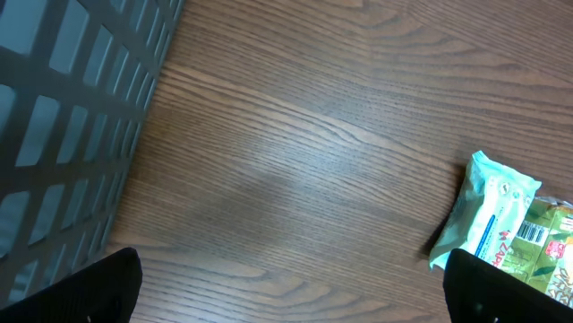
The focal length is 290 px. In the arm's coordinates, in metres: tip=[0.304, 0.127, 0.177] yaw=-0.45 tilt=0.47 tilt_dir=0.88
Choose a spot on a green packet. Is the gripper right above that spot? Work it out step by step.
Green packet: pixel (538, 263)
Where the gripper would land: (263, 197)
Error right in the image ~ 0.276 m
Error up in the image ~ -0.065 m
Image right, in the arm's axes = (cos(yaw), sin(yaw)) = (cos(-0.45), sin(-0.45)) = (0.900, -0.435)
Image up, in the arm's axes = (-sin(yaw), cos(yaw)) = (0.435, 0.900)
Move = error right * image right + error up * image up = 0.276 * (0.900, -0.435) + (-0.065) * (0.435, 0.900) = (0.220, -0.179) m
Goal = tip + move = (0.304, 0.127) + (0.220, -0.179) = (0.524, -0.052) m
Length of the move = sqrt(0.220**2 + (-0.179)**2) = 0.284 m
Lined up (within 0.02 m)? 0.284 >= 0.02, so no
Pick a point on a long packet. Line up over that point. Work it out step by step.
Long packet: pixel (496, 196)
Where the gripper would land: (263, 197)
Error right in the image ~ 0.218 m
Error up in the image ~ 0.003 m
Image right, in the arm's axes = (cos(yaw), sin(yaw)) = (cos(-0.45), sin(-0.45)) = (0.900, -0.435)
Image up, in the arm's axes = (-sin(yaw), cos(yaw)) = (0.435, 0.900)
Move = error right * image right + error up * image up = 0.218 * (0.900, -0.435) + 0.003 * (0.435, 0.900) = (0.198, -0.092) m
Goal = tip + move = (0.304, 0.127) + (0.198, -0.092) = (0.502, 0.035) m
Length of the move = sqrt(0.198**2 + (-0.092)**2) = 0.218 m
Already lined up (within 0.02 m)? 0.218 >= 0.02, so no
